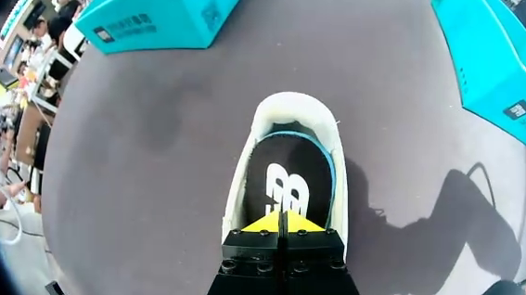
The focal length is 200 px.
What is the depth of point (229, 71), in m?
0.24
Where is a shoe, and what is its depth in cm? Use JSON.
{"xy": [290, 168], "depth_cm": 11.1}
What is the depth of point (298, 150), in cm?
10.9
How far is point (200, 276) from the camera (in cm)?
17.5
